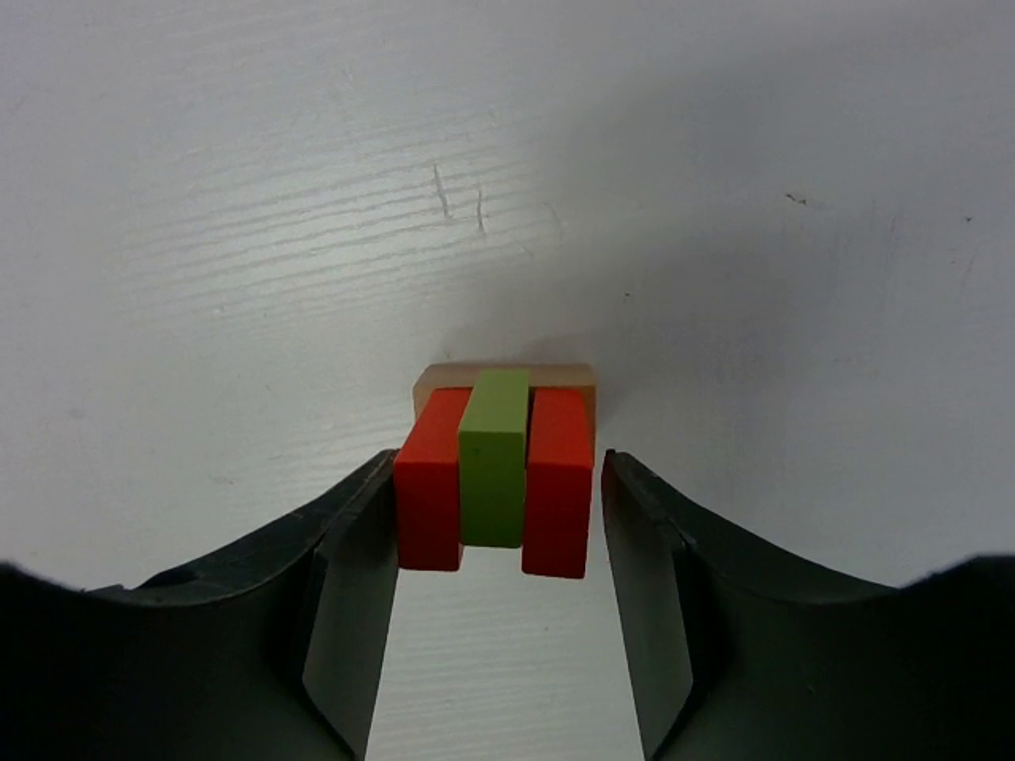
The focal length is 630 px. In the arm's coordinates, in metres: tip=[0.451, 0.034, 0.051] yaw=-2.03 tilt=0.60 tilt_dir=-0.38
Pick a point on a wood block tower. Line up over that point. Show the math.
Wood block tower: pixel (555, 484)
Going straight down, the gripper lands at: (502, 465)
Offset right in the picture: about 0.012 m
Offset up in the picture: about 0.007 m, ignoring height (the point only appears below the landing spot because of the viewpoint)
Picture right, in the arm's axes = (cos(yaw), sin(yaw)) = (cos(-2.03), sin(-2.03)) = (-0.443, -0.896)
Picture up, in the arm's axes = (-sin(yaw), cos(yaw)) = (0.896, -0.443)
Move = offset right * picture right + offset up * picture up = 0.012 * (-0.443, -0.896) + 0.007 * (0.896, -0.443) = (0.001, -0.014) m
Target = tip + move = (0.451, 0.034) + (0.001, -0.014) = (0.452, 0.020) m
Distance to move = sqrt(0.001^2 + (-0.014)^2) = 0.014 m
Lined up already (within 0.02 m)? 0.014 < 0.02, so yes
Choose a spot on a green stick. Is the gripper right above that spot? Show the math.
Green stick: pixel (495, 452)
Going straight down, the gripper lands at: (502, 465)
Offset right in the picture: about 0.000 m
Offset up in the picture: about 0.013 m
Picture right, in the arm's axes = (cos(yaw), sin(yaw)) = (cos(-2.03), sin(-2.03)) = (-0.443, -0.896)
Picture up, in the arm's axes = (-sin(yaw), cos(yaw)) = (0.896, -0.443)
Move = offset right * picture right + offset up * picture up = 0.000 * (-0.443, -0.896) + 0.013 * (0.896, -0.443) = (0.012, -0.006) m
Target = tip + move = (0.451, 0.034) + (0.012, -0.006) = (0.463, 0.028) m
Distance to move = sqrt(0.012^2 + (-0.006)^2) = 0.013 m
Lined up (within 0.02 m)? 0.013 < 0.02, so yes
